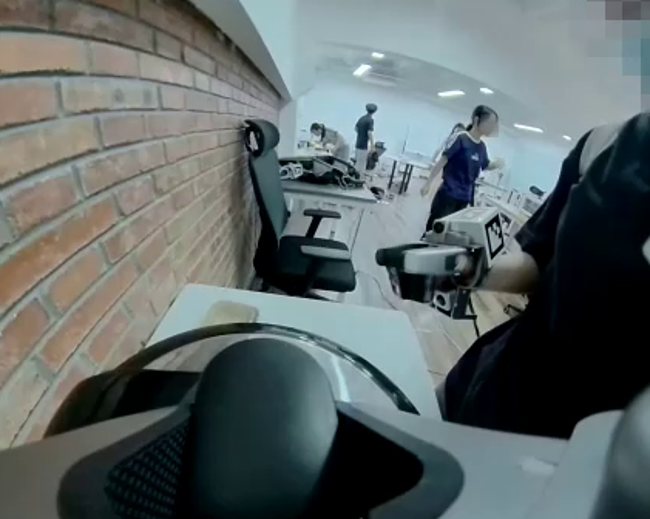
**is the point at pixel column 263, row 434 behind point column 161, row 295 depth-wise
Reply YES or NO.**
NO.

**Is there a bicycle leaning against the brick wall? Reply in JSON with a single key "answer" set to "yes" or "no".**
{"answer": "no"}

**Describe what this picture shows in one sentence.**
A bright white room with a brick wall on the left, a dark office chair, white tables and several people, seen past a dark gripper in the foreground.

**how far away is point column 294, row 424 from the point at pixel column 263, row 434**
14 mm.

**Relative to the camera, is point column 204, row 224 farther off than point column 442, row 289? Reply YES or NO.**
YES.

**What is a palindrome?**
A palindrome is a word or phrase that reads the same forwards and backwards, such as "level".

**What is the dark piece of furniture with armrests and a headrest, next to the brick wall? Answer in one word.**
Chair

